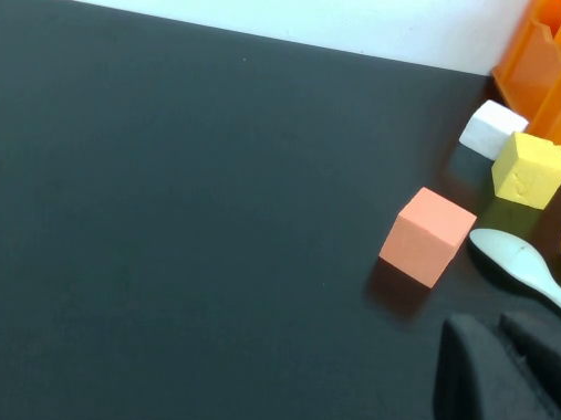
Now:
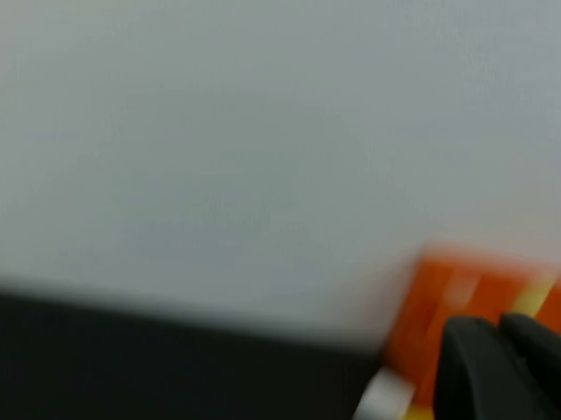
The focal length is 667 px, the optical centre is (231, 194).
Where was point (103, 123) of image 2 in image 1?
out of view
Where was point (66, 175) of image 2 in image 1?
out of view
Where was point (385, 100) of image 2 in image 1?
out of view
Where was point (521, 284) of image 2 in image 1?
out of view
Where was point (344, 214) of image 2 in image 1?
out of view
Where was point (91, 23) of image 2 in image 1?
out of view
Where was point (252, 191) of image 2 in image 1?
out of view
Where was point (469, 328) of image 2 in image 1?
on the gripper
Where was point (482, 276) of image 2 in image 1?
out of view
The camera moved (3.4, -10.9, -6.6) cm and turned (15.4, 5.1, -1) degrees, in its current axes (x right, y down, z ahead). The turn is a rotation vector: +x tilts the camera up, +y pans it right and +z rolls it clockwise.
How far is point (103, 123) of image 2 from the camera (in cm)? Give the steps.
Match in image 1: out of view, so can't triangulate
Depth ≈ 58.3 cm
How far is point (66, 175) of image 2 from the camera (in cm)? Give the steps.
Match in image 1: out of view, so can't triangulate
Depth ≈ 60.7 cm
